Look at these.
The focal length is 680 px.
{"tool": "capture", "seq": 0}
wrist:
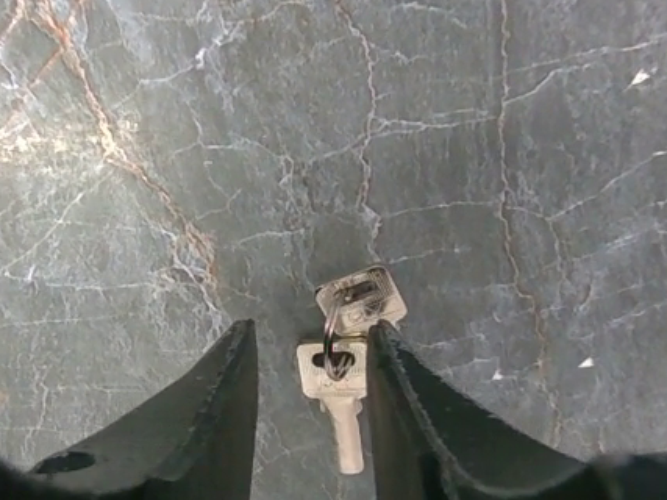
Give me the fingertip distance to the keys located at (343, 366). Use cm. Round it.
2
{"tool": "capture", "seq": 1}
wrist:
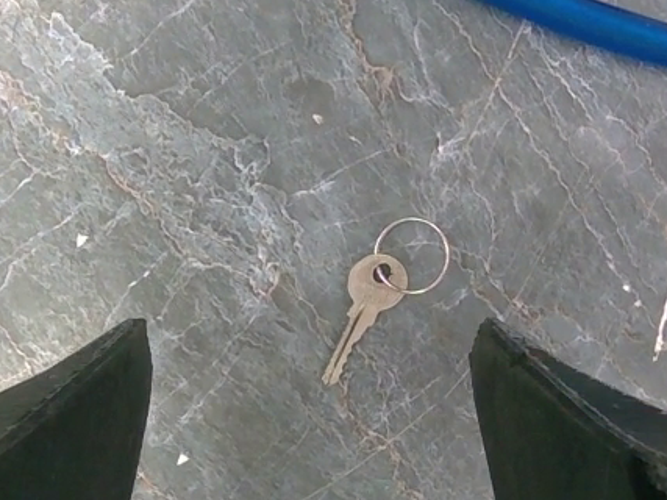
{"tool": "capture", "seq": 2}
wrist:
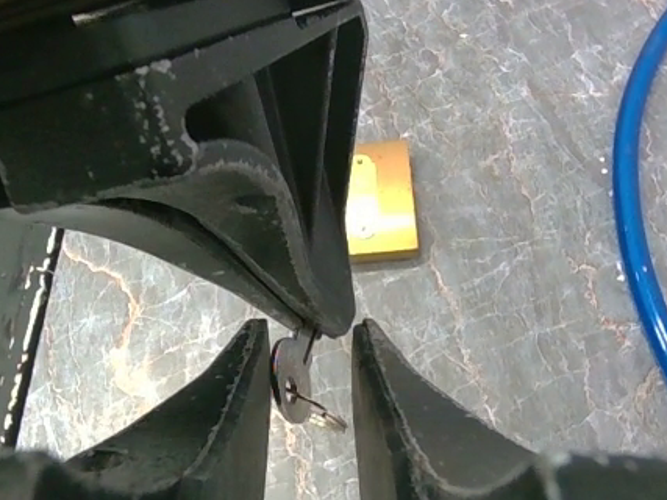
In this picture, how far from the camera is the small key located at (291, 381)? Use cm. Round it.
15
